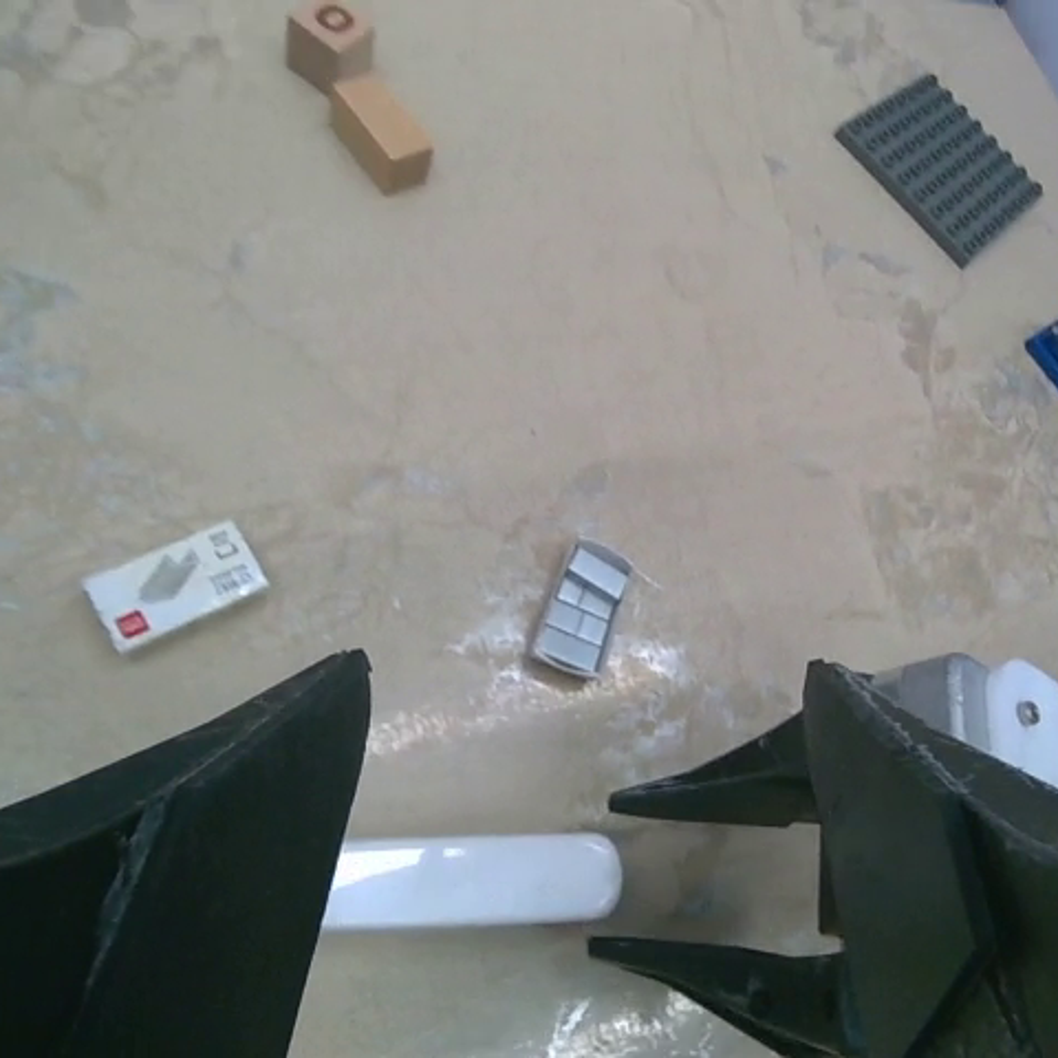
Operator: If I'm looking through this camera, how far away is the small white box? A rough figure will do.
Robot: The small white box lies at roughly 31cm from the camera.
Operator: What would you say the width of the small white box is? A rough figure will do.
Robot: In reality, the small white box is 3cm wide.
